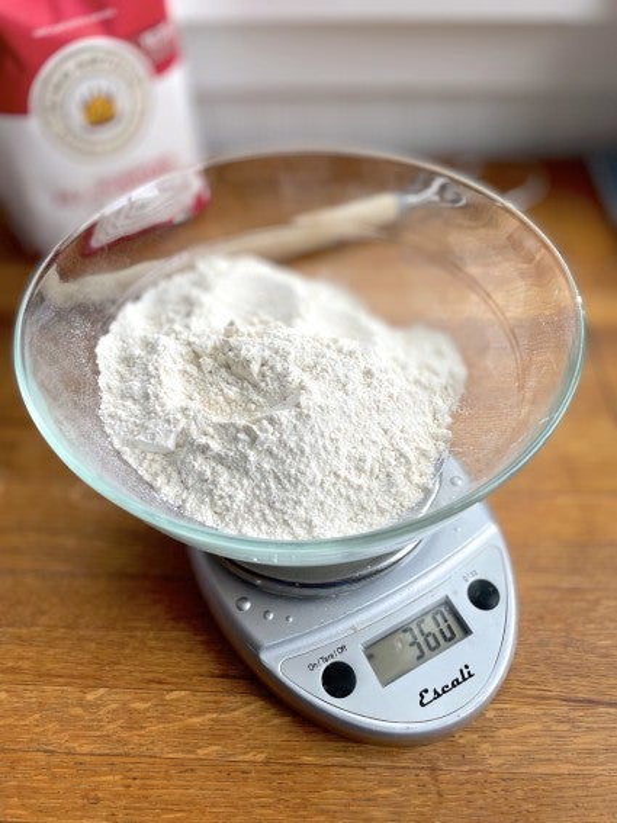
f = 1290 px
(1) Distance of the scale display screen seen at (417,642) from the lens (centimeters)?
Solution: 57.7 cm
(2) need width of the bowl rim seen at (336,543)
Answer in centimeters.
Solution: 21.9 cm
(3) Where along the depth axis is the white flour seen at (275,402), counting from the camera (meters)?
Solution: 0.573 m
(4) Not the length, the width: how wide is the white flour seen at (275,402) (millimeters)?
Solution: 161 mm
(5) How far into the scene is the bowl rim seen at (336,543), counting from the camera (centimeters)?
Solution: 51.5 cm
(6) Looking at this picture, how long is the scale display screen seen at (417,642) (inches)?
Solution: 1.8 in
